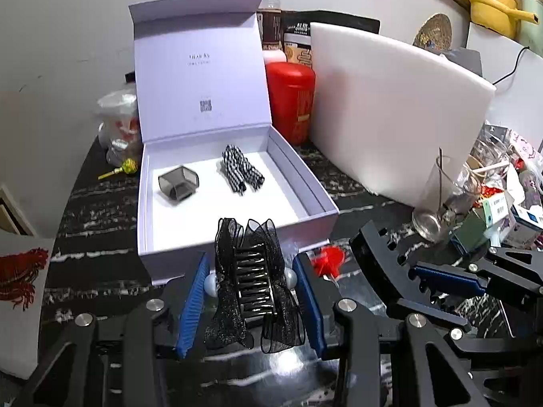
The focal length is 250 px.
<question>If a torch held at the camera lights two identical objects, which ends up lit more weakly, the black bow clip located at [252, 282] or the grey cube located at [178, 182]?
(A) the black bow clip
(B) the grey cube</question>
<answer>B</answer>
<question>Would the grey cube located at [178, 182] be cut away before the middle if you cropped the photo bit by bit from its left side?
(A) yes
(B) no</question>
<answer>A</answer>
